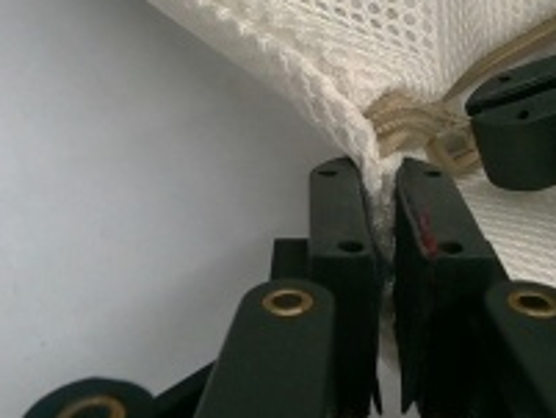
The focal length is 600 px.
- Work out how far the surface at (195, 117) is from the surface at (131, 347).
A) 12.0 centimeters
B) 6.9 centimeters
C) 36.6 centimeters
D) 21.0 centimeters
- B)
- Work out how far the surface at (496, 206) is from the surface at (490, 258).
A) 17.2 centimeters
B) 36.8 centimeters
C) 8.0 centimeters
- C)
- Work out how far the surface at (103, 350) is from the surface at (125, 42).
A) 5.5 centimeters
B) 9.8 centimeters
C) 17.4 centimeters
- B)
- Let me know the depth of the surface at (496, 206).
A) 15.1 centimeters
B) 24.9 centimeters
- A)
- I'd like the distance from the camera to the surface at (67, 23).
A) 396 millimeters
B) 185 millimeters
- B)
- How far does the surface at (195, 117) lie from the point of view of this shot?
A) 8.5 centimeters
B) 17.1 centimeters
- B)
